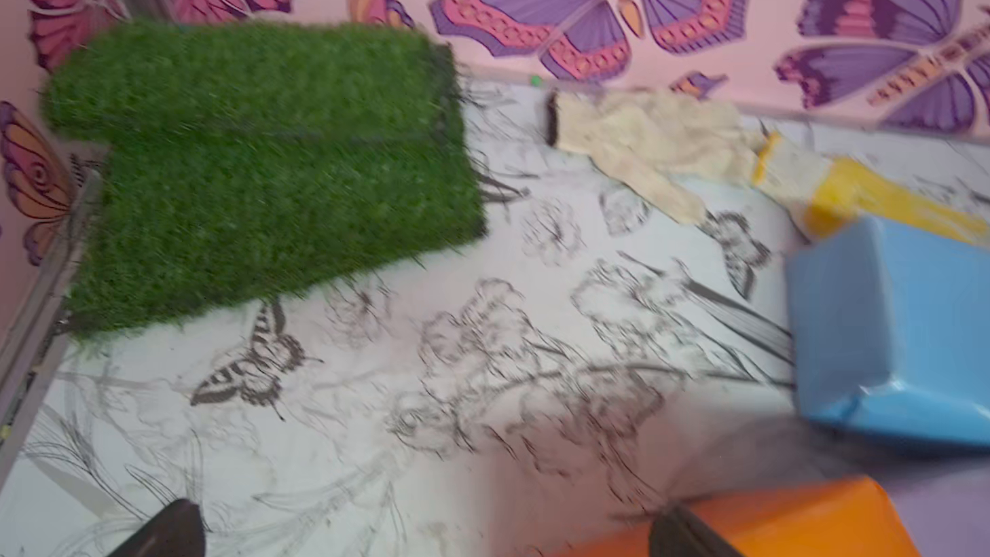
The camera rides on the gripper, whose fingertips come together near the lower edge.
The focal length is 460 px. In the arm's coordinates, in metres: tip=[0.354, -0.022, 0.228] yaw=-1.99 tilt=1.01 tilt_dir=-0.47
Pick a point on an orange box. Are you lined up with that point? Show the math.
Orange box: at (824, 538)
Where the gripper would land if lowered straight down: (402, 550)
Gap right in the image: about 0.185 m
Gap up in the image: about 0.002 m
Image right, in the arm's axes = (cos(yaw), sin(yaw)) = (cos(-1.99), sin(-1.99)) = (-0.407, -0.913)
Image up, in the arm's axes = (-sin(yaw), cos(yaw)) = (0.913, -0.407)
Move = gap right * image right + gap up * image up = 0.185 * (-0.407, -0.913) + 0.002 * (0.913, -0.407) = (-0.073, -0.170) m
Goal = tip + move = (0.354, -0.022) + (-0.073, -0.170) = (0.281, -0.192) m
Distance to move = sqrt((-0.073)^2 + (-0.170)^2) = 0.185 m
Lined up (within 0.02 m)? 0.185 >= 0.02, so no
